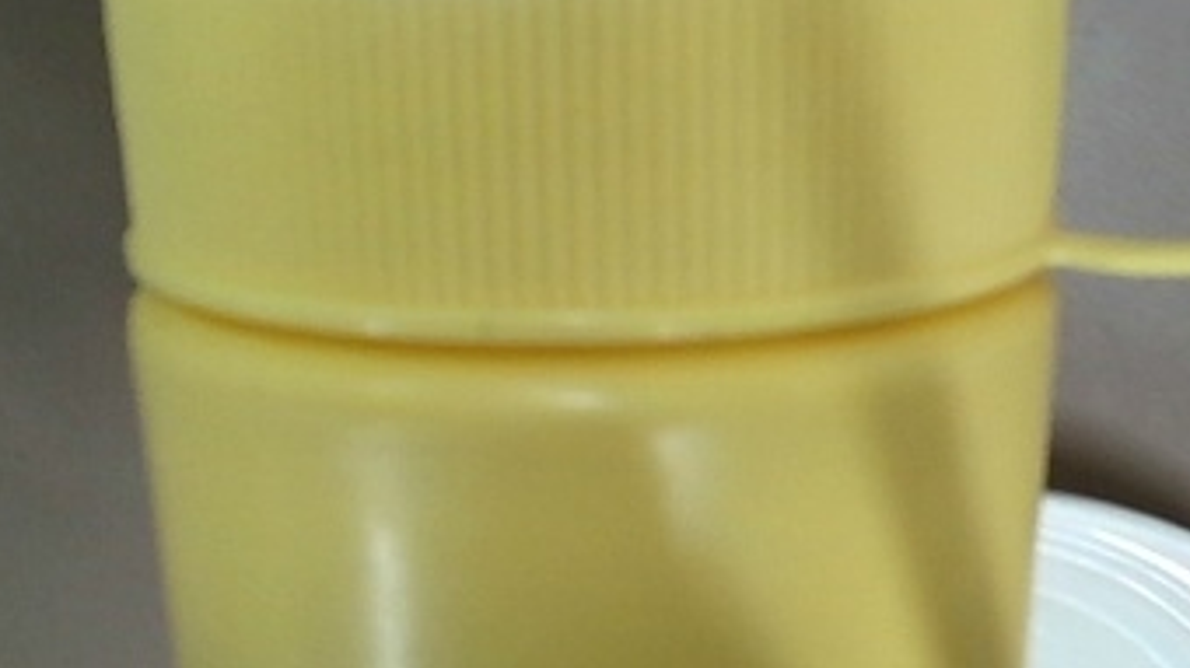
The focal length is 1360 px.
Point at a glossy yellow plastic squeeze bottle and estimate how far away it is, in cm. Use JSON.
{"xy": [589, 176], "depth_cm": 6.4}
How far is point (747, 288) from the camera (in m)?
0.067
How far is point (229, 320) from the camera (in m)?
0.074
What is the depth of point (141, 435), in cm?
22.8
